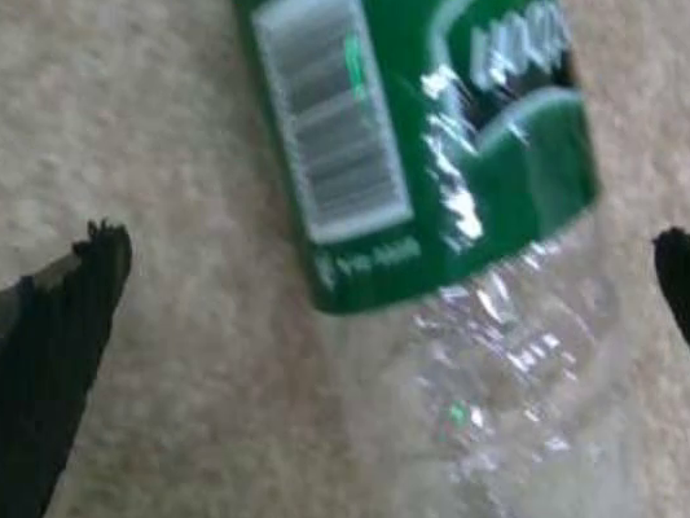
Query: Estimate depth: pixel (455,508). Use cm. A rough figure will do. Just the number.
Result: 11
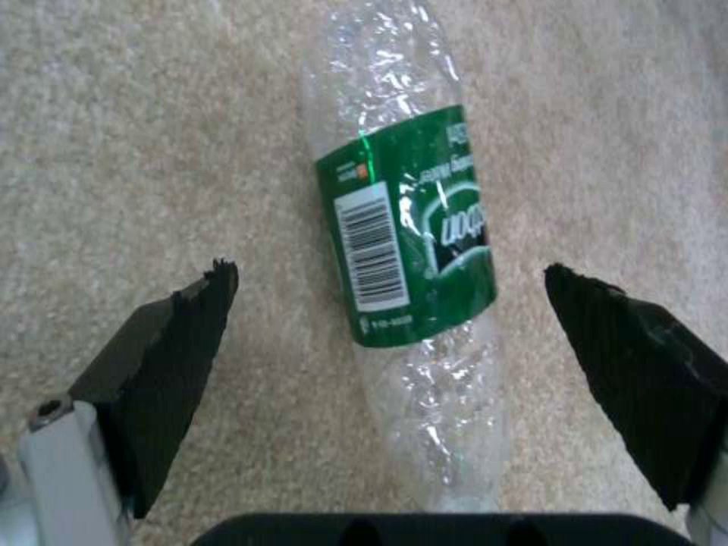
Query: Estimate depth: pixel (323,272). Use cm. A rough figure will do. Just the number.
Result: 16
